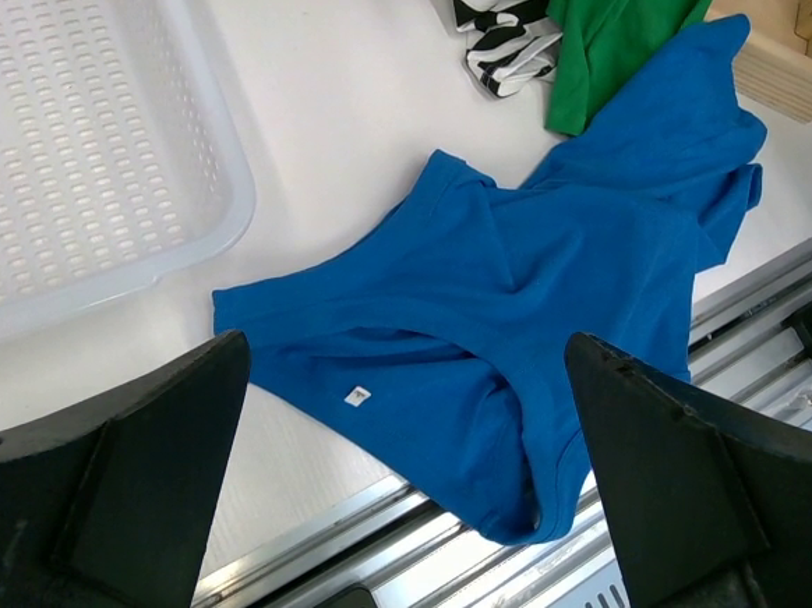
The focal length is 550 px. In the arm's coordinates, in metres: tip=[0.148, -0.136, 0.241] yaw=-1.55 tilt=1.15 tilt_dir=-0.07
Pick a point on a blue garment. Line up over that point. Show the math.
Blue garment: pixel (449, 314)
Spot straight below the gripper: (340, 395)
Offset right in the picture ≈ 0.072 m
Offset up in the picture ≈ 0.057 m
Picture right, in the arm's axes = (cos(yaw), sin(yaw)) = (cos(-1.55), sin(-1.55)) = (0.021, -1.000)
Picture up, in the arm's axes = (-sin(yaw), cos(yaw)) = (1.000, 0.021)
Move = offset right * picture right + offset up * picture up = 0.072 * (0.021, -1.000) + 0.057 * (1.000, 0.021) = (0.059, -0.071) m
Target = tip + move = (0.148, -0.136) + (0.059, -0.071) = (0.207, -0.207) m
Length of the move = sqrt(0.059^2 + (-0.071)^2) = 0.092 m
Lined up already (within 0.02 m)? 0.092 >= 0.02, so no
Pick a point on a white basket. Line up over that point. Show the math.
White basket: pixel (112, 181)
Spot straight below the gripper: (340, 395)
Offset right in the picture ≈ -0.161 m
Offset up in the picture ≈ 0.137 m
Picture right, in the arm's axes = (cos(yaw), sin(yaw)) = (cos(-1.55), sin(-1.55)) = (0.021, -1.000)
Picture up, in the arm's axes = (-sin(yaw), cos(yaw)) = (1.000, 0.021)
Move = offset right * picture right + offset up * picture up = -0.161 * (0.021, -1.000) + 0.137 * (1.000, 0.021) = (0.134, 0.164) m
Target = tip + move = (0.148, -0.136) + (0.134, 0.164) = (0.282, 0.028) m
Length of the move = sqrt(0.134^2 + 0.164^2) = 0.212 m
Lined up already (within 0.02 m)? 0.212 >= 0.02, so no
